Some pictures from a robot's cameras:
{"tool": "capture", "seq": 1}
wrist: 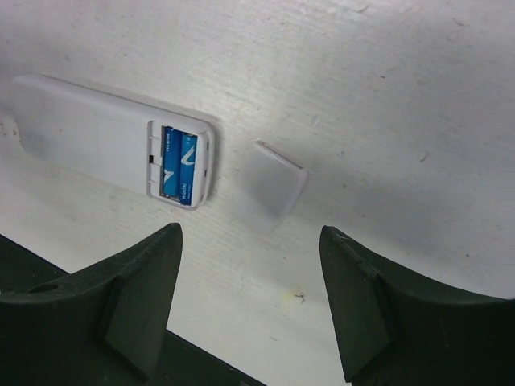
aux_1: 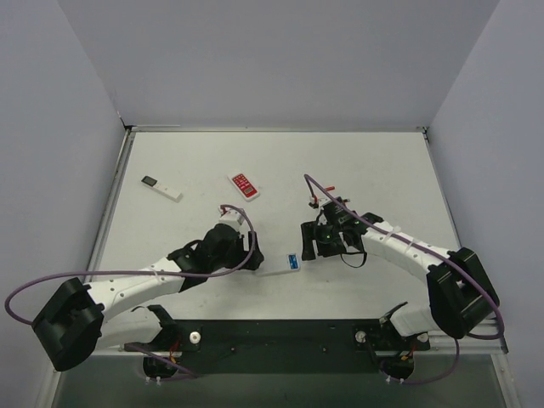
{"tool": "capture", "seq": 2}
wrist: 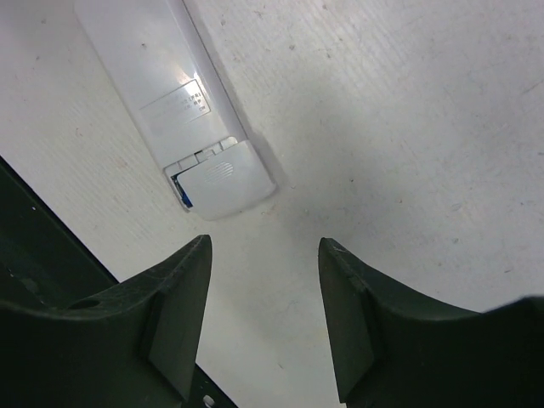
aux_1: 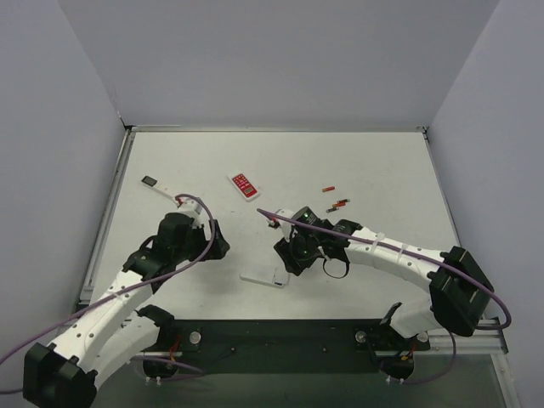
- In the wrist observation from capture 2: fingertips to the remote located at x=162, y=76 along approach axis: 8.2 cm
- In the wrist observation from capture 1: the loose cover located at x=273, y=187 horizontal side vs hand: right
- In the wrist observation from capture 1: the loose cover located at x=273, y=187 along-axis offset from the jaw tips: 3.7 cm
